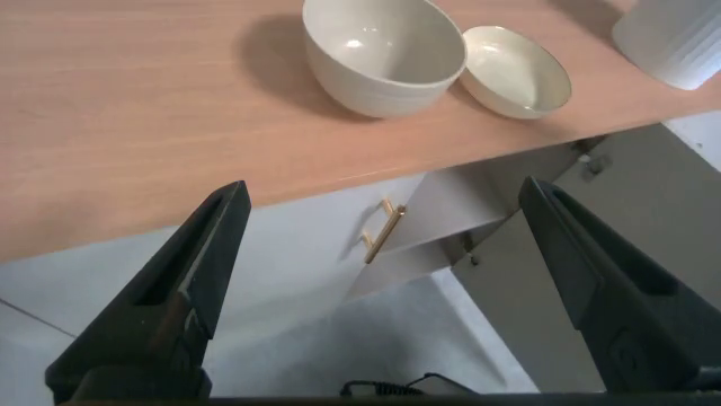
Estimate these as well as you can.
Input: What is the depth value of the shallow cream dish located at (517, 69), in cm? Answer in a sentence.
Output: It's about 40.3 cm away.
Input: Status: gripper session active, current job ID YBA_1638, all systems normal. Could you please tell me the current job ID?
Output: YBA_1638
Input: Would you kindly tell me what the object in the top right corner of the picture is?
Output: A white, ridged container
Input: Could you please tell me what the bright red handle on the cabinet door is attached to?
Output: The handle on the white cabinet door is actually gold-coloured, not red.
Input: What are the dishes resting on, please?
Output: A light wood-look countertop
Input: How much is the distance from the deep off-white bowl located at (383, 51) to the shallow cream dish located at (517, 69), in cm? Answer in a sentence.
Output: I'd say 16.4 cm.
